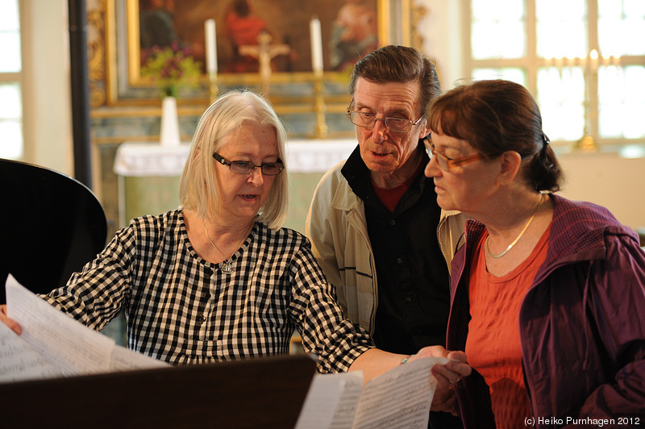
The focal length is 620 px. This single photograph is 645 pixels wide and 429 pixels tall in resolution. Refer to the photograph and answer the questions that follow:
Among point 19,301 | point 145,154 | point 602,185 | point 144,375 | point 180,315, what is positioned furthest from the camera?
point 602,185

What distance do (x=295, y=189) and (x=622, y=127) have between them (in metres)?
3.83

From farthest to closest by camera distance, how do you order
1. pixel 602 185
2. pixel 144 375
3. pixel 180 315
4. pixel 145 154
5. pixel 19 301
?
pixel 602 185 > pixel 145 154 > pixel 180 315 > pixel 19 301 > pixel 144 375

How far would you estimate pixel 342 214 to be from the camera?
2.07m

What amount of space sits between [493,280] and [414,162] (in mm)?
639

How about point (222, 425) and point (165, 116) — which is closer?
point (222, 425)

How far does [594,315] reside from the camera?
1.27 metres

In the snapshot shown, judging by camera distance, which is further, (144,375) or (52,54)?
(52,54)

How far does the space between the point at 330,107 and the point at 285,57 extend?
2.07ft

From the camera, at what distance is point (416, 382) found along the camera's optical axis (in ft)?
4.03

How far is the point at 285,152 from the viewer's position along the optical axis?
1797mm

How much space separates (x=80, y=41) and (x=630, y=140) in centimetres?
546

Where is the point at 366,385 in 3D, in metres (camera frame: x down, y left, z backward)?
(0.32, -0.08, -1.14)

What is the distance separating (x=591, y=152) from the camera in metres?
5.56

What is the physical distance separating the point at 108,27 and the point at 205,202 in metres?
4.49

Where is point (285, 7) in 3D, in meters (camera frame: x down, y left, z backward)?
(-1.92, 0.34, -5.70)

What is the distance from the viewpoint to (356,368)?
151 cm

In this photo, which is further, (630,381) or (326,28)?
(326,28)

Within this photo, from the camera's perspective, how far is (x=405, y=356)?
1487mm

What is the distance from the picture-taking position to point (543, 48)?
6.30m

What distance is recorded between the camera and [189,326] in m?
1.62

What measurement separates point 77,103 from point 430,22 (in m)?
3.66

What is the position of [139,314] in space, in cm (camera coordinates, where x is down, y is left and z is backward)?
(27, 49, -165)
